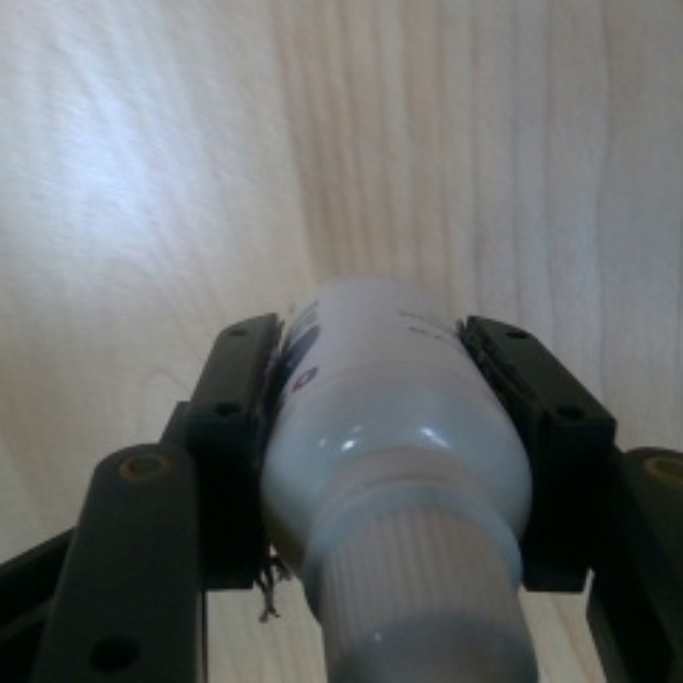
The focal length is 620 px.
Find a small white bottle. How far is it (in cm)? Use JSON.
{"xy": [396, 485], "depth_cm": 6.5}
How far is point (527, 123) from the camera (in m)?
0.13
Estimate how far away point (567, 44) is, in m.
0.13
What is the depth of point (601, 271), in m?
0.15
